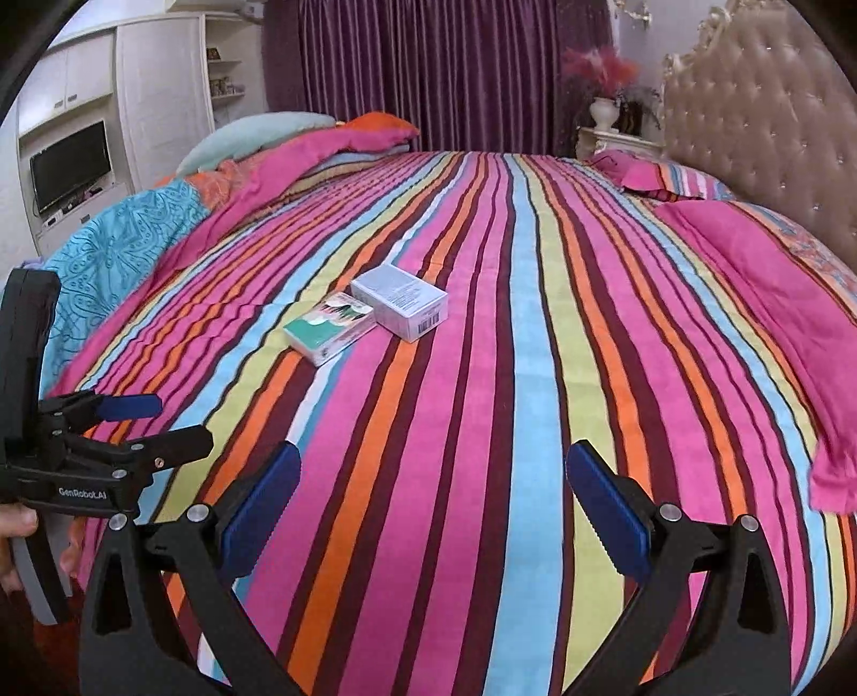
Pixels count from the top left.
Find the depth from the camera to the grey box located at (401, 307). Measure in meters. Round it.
0.26
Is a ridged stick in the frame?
No
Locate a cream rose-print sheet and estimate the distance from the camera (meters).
Cream rose-print sheet not visible
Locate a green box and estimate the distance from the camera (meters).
(330, 325), 0.26 m
